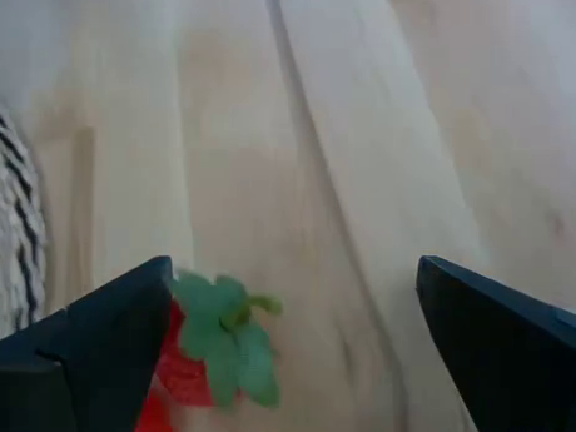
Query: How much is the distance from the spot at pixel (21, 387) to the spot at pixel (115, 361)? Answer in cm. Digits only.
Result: 2.5
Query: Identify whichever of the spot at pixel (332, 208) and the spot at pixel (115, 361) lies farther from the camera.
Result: spot at pixel (332, 208)
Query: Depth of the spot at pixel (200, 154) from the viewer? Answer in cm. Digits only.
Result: 17.0
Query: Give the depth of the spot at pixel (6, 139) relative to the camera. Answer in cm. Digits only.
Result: 20.1
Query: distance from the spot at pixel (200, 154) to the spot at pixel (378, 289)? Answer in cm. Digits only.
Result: 9.0
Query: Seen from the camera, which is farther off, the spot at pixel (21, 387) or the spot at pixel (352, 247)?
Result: spot at pixel (352, 247)
